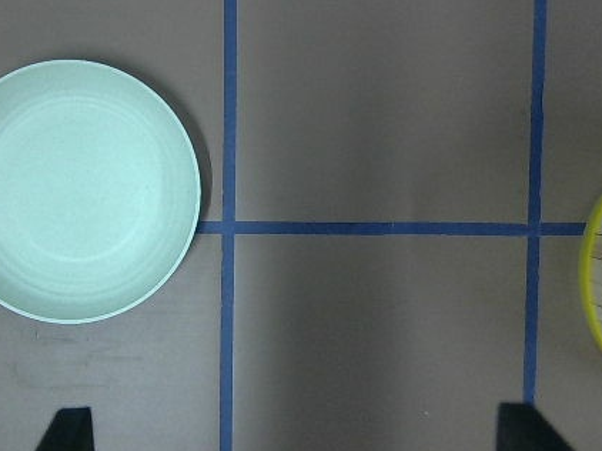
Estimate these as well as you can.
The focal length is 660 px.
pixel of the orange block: Orange block not visible
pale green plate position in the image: 70,191
